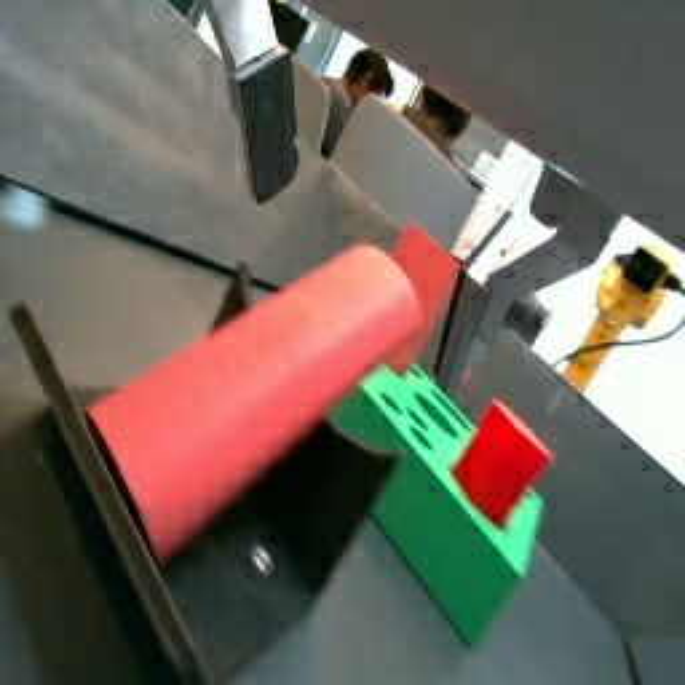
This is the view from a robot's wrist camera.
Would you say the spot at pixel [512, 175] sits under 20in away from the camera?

no

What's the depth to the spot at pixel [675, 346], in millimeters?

2536mm

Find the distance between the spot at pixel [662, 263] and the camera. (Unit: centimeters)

52.0cm

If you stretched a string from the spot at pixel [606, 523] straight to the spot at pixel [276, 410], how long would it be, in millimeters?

502mm

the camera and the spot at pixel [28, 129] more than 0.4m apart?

no

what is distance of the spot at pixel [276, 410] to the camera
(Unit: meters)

0.166m

